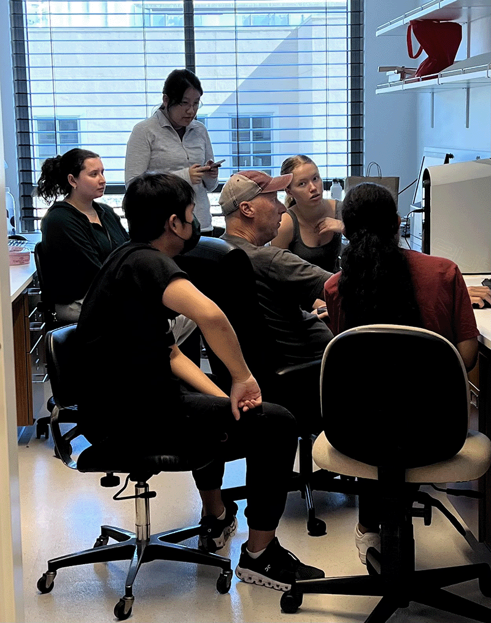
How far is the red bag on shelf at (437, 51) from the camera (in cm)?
356.1
